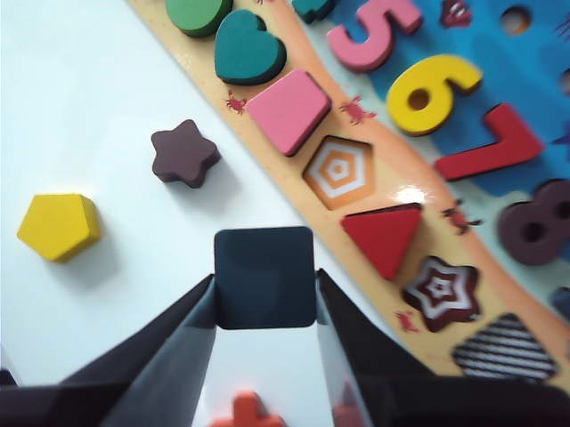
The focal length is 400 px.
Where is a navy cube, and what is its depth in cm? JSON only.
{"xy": [264, 276], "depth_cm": 12.7}
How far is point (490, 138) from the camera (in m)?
0.179
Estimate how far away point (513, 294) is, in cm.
17.9
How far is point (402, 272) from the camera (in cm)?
19.0
